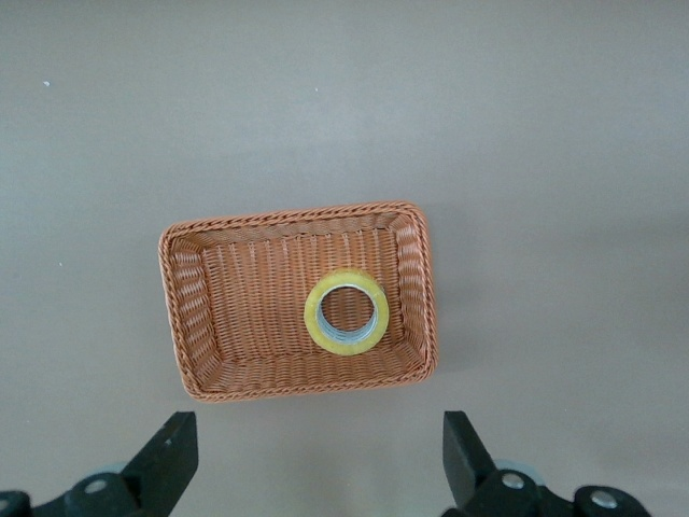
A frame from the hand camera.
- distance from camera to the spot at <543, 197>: 0.58 metres
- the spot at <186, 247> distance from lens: 0.55 metres
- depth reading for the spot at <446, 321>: 0.60 metres
